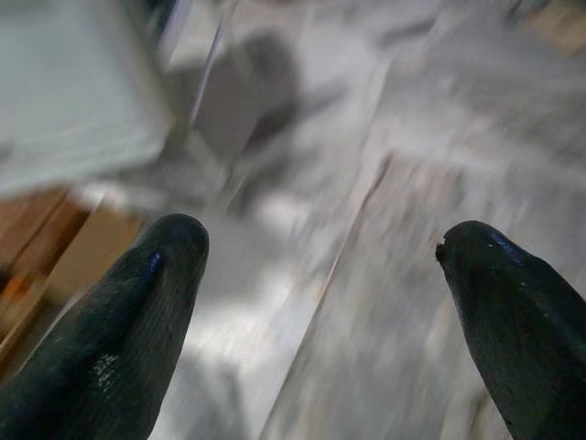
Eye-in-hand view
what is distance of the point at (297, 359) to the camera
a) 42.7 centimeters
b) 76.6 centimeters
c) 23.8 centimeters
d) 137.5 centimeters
b
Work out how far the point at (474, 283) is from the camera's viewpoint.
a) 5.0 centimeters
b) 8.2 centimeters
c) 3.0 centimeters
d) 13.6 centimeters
b
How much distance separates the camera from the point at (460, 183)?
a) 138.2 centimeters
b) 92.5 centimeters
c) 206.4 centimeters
b
